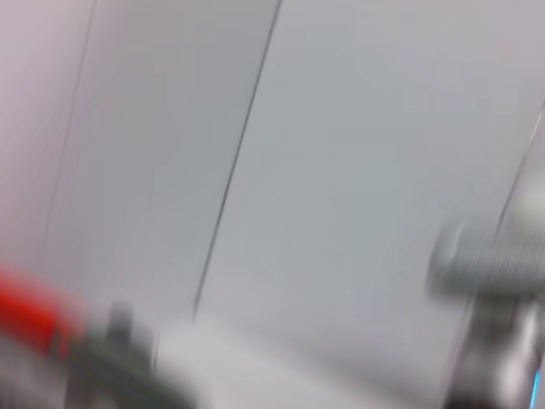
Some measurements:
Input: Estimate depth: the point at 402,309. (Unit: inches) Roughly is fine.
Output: The depth is 33 in.
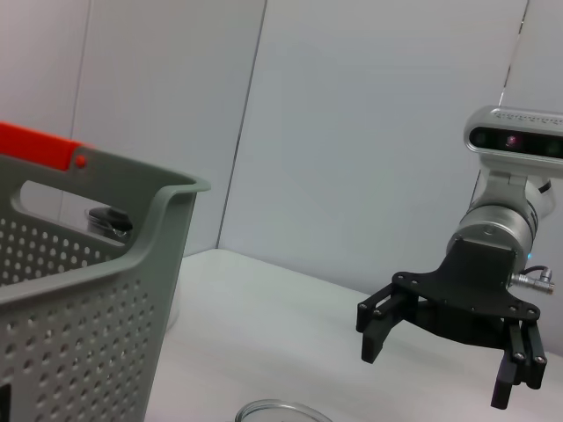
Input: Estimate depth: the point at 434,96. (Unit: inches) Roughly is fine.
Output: The depth is 32 in.
